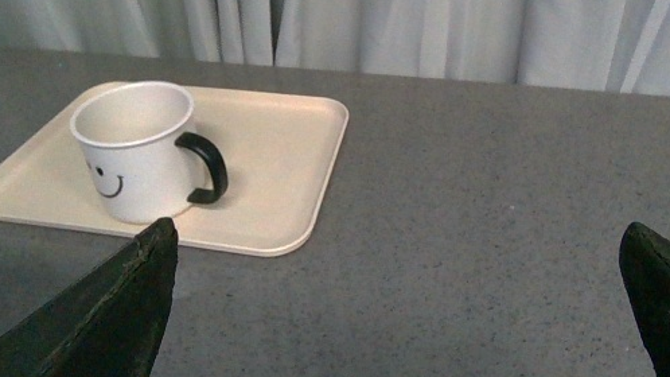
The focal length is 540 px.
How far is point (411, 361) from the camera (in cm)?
34.2
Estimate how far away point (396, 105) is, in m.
0.611
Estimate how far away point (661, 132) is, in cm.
55.7
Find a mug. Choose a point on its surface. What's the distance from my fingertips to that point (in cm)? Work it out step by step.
Where the fingertips would meet: pixel (397, 237), depth ≈ 10.0 cm
Mug: pixel (137, 150), depth ≈ 39.7 cm
Forward = object depth − fingertip depth = 39.7 − 10.0 = 29.7 cm
Right of the fingertips ≈ -17.0 cm
Down from the fingertips ≈ 0.2 cm
Straight-line distance = √(forward² + right² + down²) = √(29.7² + (-17.0)² + 0.2²) = 34.2 cm
